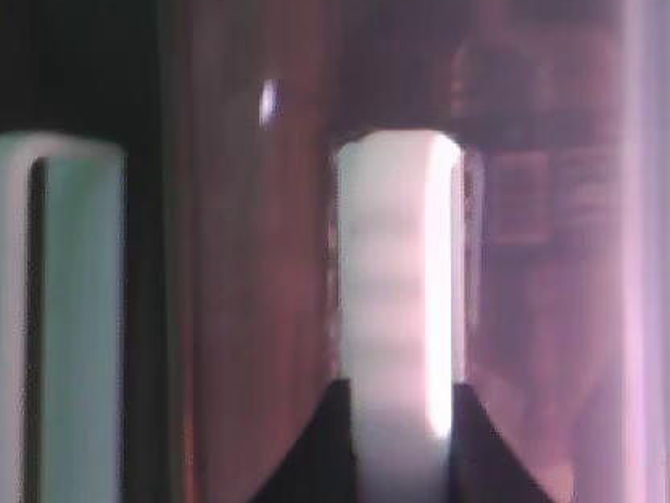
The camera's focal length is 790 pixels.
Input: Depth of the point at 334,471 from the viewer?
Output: Roughly 9.0 centimetres from the viewpoint.
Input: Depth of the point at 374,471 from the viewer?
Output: Roughly 9.9 centimetres from the viewpoint.
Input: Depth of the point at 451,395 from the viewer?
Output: Roughly 10.7 centimetres from the viewpoint.
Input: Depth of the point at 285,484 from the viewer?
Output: Roughly 8.9 centimetres from the viewpoint.
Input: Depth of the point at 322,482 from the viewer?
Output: Roughly 8.8 centimetres from the viewpoint.
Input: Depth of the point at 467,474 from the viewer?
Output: Roughly 9.0 centimetres from the viewpoint.
